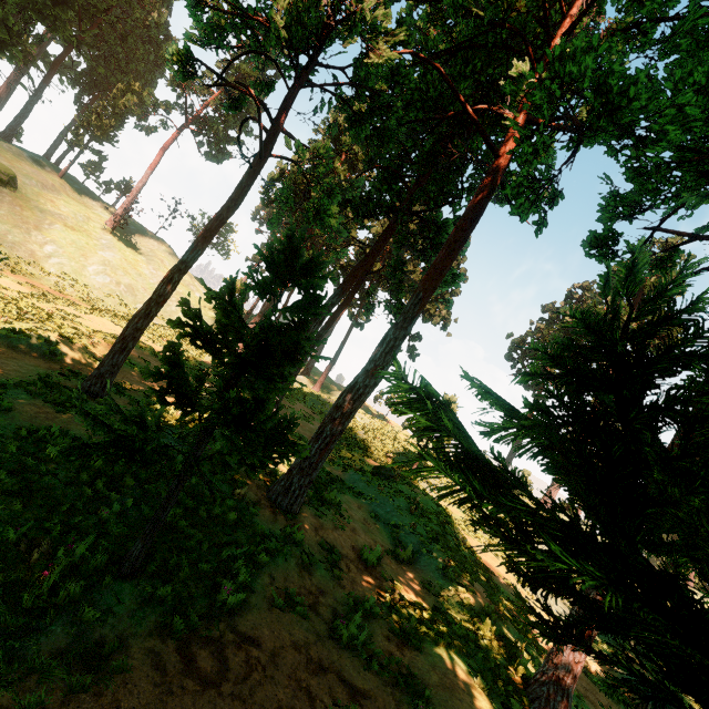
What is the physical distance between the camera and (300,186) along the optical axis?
31969 mm

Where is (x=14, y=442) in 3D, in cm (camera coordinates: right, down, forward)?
(-710, 184, 741)

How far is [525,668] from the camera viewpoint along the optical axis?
870 cm

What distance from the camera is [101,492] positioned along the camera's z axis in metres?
7.18

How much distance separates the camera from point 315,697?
18.4 feet

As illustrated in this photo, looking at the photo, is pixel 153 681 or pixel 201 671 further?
pixel 201 671

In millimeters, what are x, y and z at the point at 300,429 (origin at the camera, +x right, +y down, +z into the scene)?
(-3557, 4950, 23469)

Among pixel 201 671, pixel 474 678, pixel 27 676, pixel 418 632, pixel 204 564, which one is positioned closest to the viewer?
pixel 27 676

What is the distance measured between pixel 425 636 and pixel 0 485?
9500 mm

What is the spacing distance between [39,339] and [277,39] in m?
13.1

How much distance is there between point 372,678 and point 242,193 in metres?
14.1

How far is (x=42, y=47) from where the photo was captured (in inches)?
2260

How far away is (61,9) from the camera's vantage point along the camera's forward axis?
42688 mm

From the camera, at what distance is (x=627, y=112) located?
7.37 meters

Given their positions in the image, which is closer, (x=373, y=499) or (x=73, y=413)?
(x=73, y=413)

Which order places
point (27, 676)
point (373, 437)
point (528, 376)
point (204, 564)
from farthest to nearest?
point (373, 437), point (204, 564), point (27, 676), point (528, 376)

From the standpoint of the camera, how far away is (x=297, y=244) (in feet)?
20.4

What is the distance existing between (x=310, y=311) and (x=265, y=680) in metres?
5.77

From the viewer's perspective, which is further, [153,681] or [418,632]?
[418,632]

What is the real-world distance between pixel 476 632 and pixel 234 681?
741 centimetres

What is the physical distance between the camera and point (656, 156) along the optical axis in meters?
7.65

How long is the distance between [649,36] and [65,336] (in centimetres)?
2299

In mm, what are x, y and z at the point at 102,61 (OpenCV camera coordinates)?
(-37902, -44066, 53312)
